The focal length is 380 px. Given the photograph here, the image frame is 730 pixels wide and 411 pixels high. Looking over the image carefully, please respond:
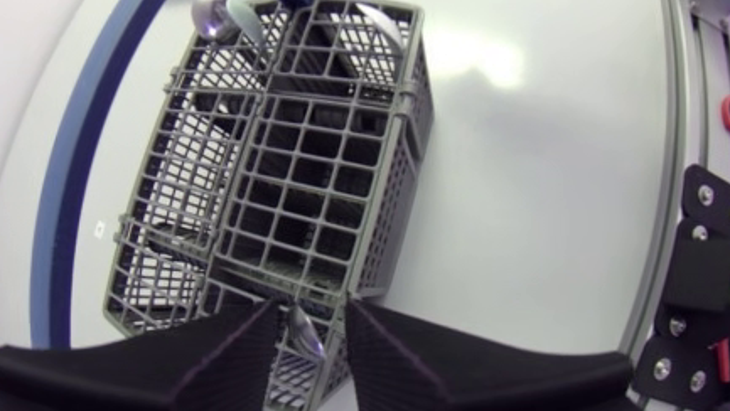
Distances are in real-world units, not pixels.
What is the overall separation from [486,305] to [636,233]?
13.3cm

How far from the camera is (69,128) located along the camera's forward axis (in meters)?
0.10

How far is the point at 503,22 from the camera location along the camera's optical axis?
296mm

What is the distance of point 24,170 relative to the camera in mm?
429

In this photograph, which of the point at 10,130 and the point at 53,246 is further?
the point at 10,130

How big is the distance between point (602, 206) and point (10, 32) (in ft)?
2.78

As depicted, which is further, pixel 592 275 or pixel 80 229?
pixel 80 229

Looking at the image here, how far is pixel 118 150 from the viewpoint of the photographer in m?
0.37

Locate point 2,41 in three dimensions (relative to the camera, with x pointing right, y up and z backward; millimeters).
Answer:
(-604, 291, -382)

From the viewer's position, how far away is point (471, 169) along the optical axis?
0.28 metres

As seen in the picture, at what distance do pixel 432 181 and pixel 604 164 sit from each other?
141 mm

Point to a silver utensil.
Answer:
[305,337]

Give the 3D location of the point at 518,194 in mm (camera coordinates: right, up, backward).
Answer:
(114, 8, -267)

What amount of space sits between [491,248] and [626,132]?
0.15 metres

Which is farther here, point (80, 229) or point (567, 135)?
point (80, 229)

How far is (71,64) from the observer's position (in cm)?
44.8

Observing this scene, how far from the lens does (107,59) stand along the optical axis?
9.8 cm

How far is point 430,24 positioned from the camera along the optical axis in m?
0.31
